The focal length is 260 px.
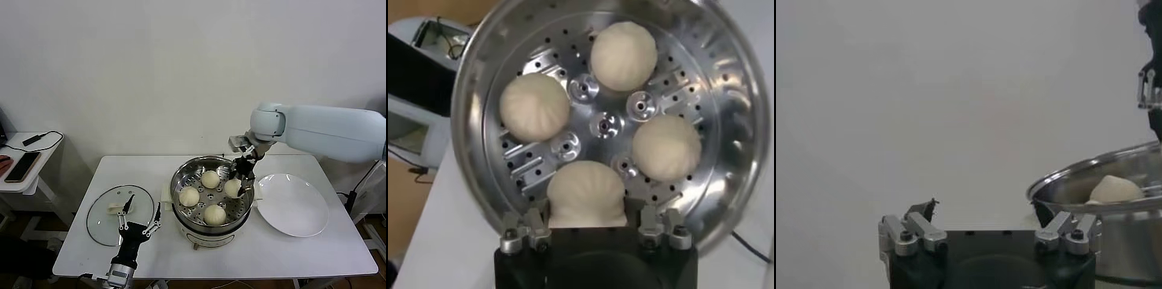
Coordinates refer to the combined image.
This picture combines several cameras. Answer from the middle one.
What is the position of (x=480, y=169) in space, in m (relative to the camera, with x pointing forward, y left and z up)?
(0.258, 0.101, -0.025)

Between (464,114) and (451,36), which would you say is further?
(451,36)

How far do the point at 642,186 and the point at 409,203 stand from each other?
1.233m

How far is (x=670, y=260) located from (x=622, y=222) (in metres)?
0.099

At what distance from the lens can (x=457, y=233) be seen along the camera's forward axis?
0.428 m

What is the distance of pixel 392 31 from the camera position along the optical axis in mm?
1019

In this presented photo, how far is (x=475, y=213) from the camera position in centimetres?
43.4

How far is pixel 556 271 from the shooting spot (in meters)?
0.126

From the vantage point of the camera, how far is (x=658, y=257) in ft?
0.453

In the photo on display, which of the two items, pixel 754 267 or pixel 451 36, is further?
pixel 451 36

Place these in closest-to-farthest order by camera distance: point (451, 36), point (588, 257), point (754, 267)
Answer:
1. point (588, 257)
2. point (754, 267)
3. point (451, 36)

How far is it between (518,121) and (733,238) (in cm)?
42.0

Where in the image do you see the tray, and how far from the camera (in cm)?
[603, 124], 30.9 cm

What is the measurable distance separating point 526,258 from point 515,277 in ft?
0.040

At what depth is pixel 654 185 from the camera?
0.999 feet

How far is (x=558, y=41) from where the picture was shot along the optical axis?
31.6 cm

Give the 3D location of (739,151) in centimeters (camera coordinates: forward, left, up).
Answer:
(26.7, -16.5, -0.7)

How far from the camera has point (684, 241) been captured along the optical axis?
0.145 meters
